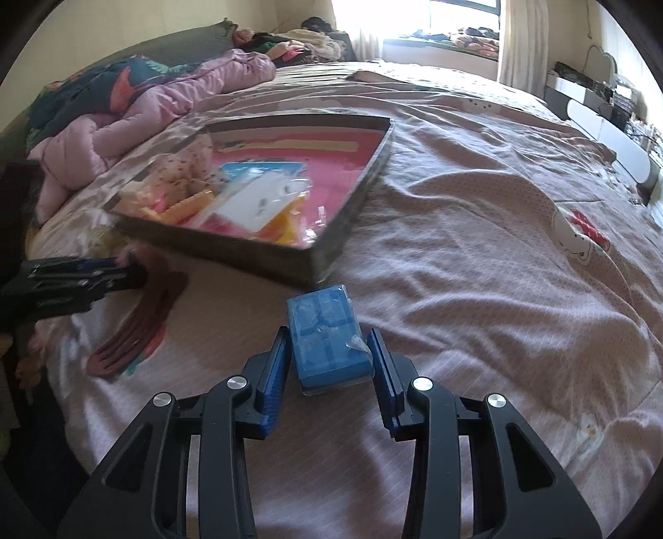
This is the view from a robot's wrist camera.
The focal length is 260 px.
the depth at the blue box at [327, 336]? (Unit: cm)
10.0
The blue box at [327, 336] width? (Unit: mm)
29
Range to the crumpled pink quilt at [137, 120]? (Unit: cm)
52.5
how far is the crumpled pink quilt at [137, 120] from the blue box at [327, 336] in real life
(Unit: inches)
35.4
